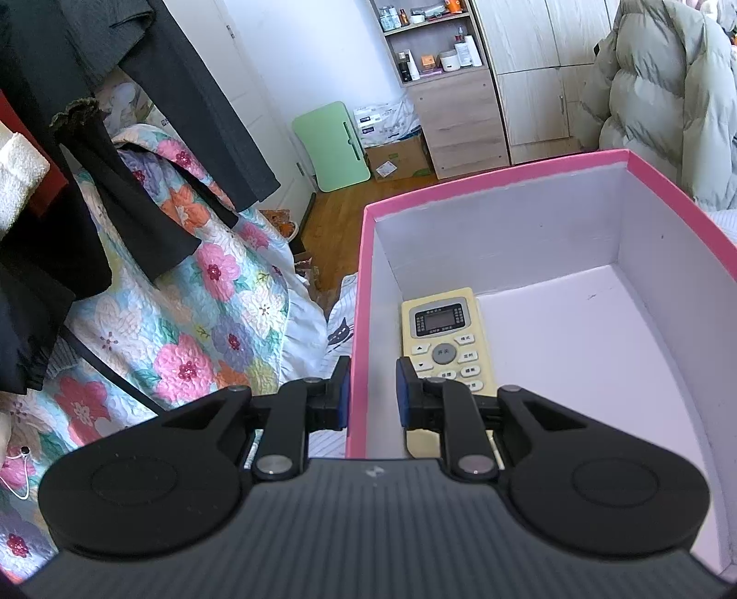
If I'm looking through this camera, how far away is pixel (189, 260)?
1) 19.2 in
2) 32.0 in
2
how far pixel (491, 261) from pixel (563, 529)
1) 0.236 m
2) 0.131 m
1
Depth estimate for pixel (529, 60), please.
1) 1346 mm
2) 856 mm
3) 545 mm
1
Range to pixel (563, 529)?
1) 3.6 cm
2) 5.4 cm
1
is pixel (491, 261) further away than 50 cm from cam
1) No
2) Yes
1
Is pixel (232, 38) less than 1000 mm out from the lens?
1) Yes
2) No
2
